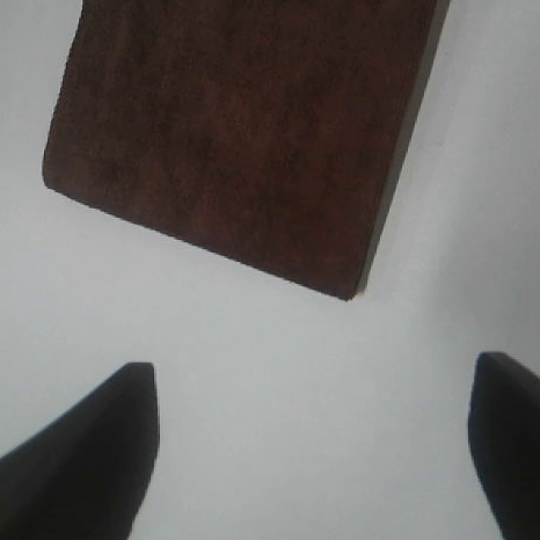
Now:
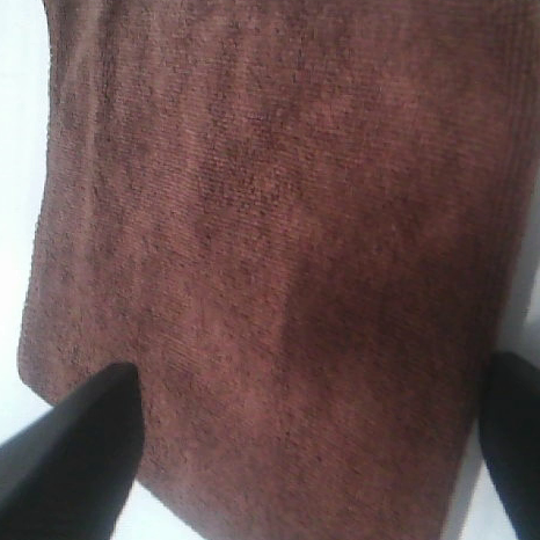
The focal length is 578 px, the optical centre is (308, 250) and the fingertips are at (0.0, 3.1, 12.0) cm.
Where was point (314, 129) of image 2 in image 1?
out of view
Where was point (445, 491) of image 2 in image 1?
[388, 155]
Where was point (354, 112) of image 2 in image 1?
out of view
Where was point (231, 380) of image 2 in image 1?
[243, 133]
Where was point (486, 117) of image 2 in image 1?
out of view
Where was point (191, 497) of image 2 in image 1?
[206, 224]
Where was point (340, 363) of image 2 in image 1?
[326, 98]
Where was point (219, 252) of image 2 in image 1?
[239, 43]
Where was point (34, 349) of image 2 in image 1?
[59, 152]
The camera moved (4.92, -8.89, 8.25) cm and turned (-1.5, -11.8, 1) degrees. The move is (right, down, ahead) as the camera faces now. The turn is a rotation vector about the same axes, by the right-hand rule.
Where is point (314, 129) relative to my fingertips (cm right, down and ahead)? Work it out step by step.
Same point in image 1: out of view, so can't triangulate
Estimated depth ≈ 12.7 cm
Right of the camera = (x − centre x) × depth ÷ focal length = (314 − 308) × 12.7 ÷ 578 = 0.1 cm
Down from the camera = (y − centre y) × depth ÷ focal length = (129 − 250) × 12.7 ÷ 578 = -2.7 cm
From the fingertips = (right, down, depth) − fingertips = (0.1, -2.7, 12.7) − (0.0, 3.1, 12.0) = (0.1, -5.8, 0.7) cm
Would the fingertips close on that exact spot? no
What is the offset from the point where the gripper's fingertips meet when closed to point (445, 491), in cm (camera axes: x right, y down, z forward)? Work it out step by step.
Same point in image 1: (388, 155)
Lens distortion: small
Without the rotation = (388, 155) rotated by (1.5, 11.8, -1) degrees = (513, 131)
Shift in y = 131 − 491 = -360 px
Pixels from centre = 131 − 250 = -119 px
Depth = (focal length × move down − pixels from centre × move ahead) ÷ shift = (578 × (-8.89) − (-119) × 8.25) ÷ (-360) = (-5138.42 − (-981.75)) ÷ (-360) = -4156.67 ÷ (-360) = 11.5 cm
Right of the camera = (x − centre x) × depth ÷ focal length = (445 − 308) × 11.5 ÷ 578 = 2.7 cm
Down from the camera = (y − centre y) × depth ÷ focal length = (491 − 250) × 11.5 ÷ 578 = 4.8 cm
From the fingertips = (right, down, depth) − fingertips = (2.7, 4.8, 11.5) − (0.0, 3.1, 12.0) = (2.7, 1.7, -0.5) cm
Would the fingertips close on that exact spot? maybe
